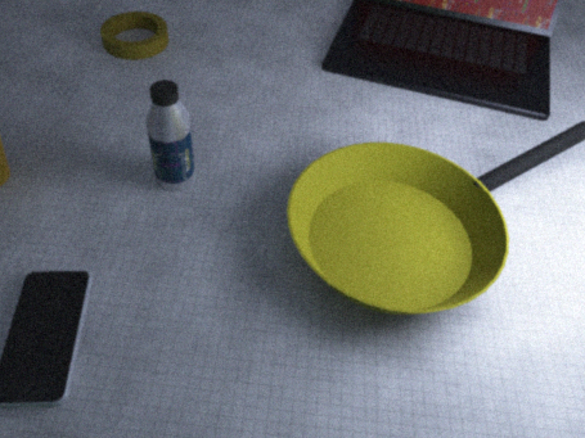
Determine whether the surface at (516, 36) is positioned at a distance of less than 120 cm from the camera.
yes
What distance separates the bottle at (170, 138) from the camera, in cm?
60.3
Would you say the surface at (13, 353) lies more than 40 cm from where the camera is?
yes
